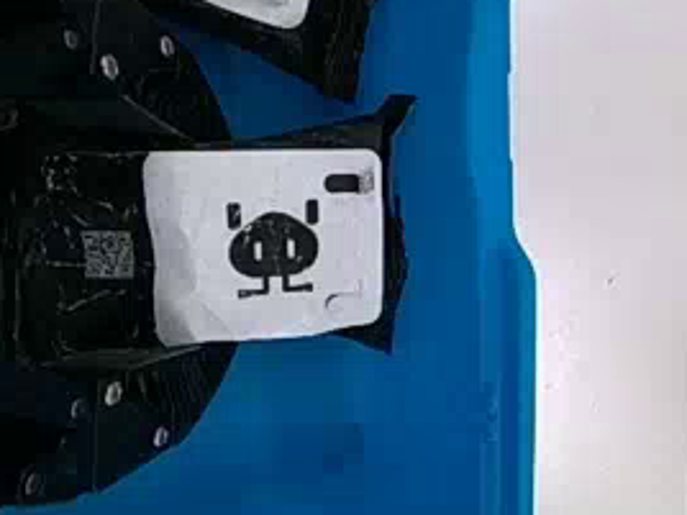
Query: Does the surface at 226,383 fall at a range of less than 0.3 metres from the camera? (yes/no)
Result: yes
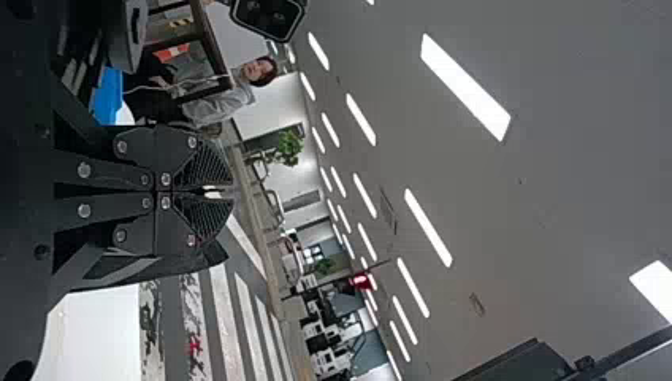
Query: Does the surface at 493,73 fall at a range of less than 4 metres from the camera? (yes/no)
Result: yes
